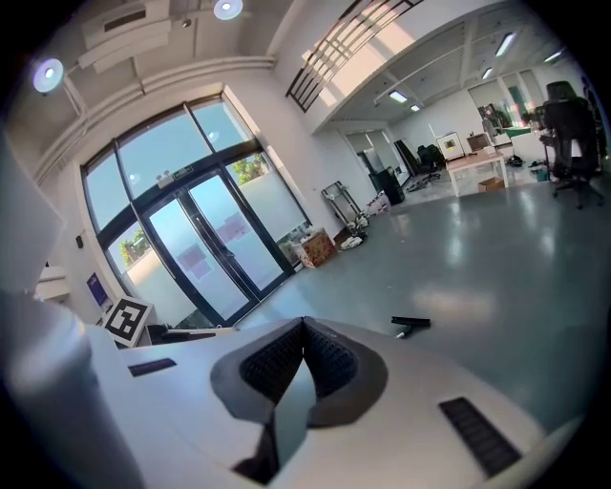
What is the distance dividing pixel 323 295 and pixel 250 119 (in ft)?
10.451

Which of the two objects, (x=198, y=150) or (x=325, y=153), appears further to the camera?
(x=325, y=153)

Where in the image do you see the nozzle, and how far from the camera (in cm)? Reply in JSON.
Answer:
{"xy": [410, 324], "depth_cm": 72.8}

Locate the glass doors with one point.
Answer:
[206, 253]

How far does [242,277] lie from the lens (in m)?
2.221

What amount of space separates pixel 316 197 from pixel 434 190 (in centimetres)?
292.6

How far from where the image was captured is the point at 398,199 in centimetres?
326.4

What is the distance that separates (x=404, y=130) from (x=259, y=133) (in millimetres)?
5877

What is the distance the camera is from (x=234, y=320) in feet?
6.853

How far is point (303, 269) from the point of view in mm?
2586

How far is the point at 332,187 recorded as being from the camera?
2774 millimetres

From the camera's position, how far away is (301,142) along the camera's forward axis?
2.507 metres

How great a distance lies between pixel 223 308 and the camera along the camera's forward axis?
2.052 meters

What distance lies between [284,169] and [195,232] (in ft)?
5.993

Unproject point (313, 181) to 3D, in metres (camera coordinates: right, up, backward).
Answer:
(0.168, 1.260, -2.625)

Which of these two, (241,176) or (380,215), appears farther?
(380,215)

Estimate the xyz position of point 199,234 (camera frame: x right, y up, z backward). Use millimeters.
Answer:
(-1614, 199, -1910)

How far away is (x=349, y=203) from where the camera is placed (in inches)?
113.39

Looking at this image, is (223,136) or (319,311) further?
(223,136)
